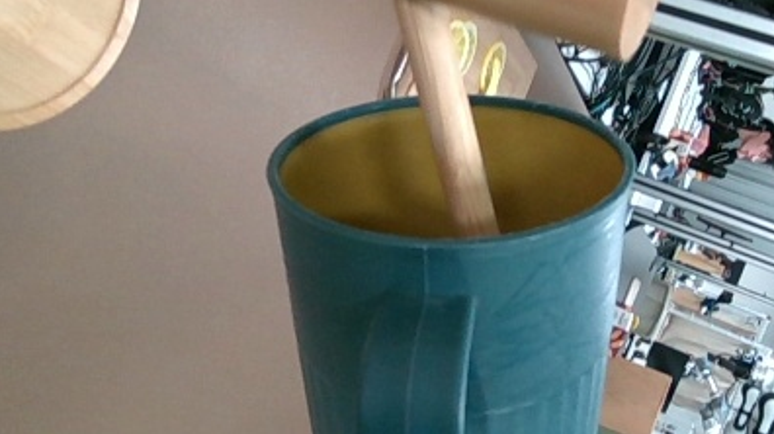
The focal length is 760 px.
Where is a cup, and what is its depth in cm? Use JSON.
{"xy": [454, 352], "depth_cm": 12.4}
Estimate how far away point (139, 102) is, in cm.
41.6
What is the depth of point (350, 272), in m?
0.139
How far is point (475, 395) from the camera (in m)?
0.143
